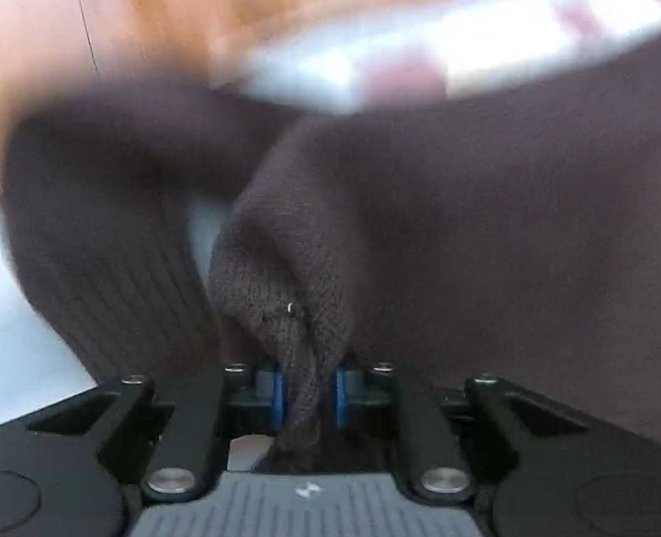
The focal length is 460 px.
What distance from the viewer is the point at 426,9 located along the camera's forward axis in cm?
31.2

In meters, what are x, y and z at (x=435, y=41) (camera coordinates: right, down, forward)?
(0.075, -0.159, 0.292)

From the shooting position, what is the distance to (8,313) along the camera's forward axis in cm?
19.9

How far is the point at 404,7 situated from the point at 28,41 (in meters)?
0.337

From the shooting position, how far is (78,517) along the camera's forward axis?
0.050 m

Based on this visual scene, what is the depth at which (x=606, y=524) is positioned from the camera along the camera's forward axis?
4.9 cm

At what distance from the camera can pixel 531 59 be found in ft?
0.946

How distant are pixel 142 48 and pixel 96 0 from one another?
12.1cm

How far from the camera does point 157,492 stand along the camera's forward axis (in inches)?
2.37

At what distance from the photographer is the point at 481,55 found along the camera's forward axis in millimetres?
287

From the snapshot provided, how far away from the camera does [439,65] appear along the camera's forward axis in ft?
0.921

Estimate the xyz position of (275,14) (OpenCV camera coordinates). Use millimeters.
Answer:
(-41, -195, 316)
